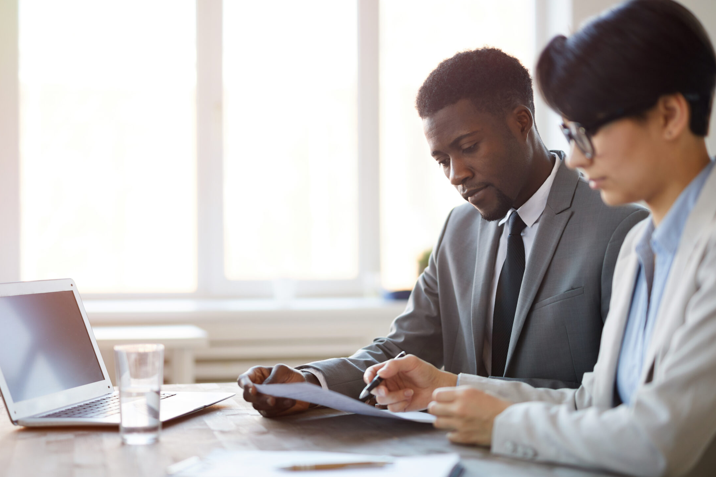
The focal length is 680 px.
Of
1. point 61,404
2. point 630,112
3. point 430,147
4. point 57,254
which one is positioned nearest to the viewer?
point 630,112

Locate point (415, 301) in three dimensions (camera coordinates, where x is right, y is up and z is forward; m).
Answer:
(0.14, -0.16, 1.72)

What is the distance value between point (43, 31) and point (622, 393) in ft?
9.64

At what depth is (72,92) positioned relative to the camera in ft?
10.1

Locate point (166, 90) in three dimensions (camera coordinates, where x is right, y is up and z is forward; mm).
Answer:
(-873, 677, 3133)

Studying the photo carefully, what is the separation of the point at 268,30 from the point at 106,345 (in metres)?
1.64

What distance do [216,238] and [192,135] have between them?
49 cm

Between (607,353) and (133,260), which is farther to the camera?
(133,260)

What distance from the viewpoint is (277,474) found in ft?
2.54

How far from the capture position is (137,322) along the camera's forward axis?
2792 millimetres

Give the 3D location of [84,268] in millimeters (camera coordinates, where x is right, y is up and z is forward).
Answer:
(-1215, -135, 3060)

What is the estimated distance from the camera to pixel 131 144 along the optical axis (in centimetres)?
310

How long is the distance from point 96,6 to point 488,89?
227 cm

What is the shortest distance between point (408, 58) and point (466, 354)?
6.77ft

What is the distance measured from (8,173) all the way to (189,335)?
1.20m

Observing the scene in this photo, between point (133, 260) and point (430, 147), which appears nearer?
point (430, 147)

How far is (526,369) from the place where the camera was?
1391mm

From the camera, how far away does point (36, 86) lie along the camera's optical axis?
3045 mm

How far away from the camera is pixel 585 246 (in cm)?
138

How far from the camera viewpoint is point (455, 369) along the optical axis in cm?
162

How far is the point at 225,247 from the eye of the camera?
10.4 ft

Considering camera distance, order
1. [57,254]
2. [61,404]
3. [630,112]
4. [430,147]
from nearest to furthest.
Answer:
[630,112], [61,404], [430,147], [57,254]
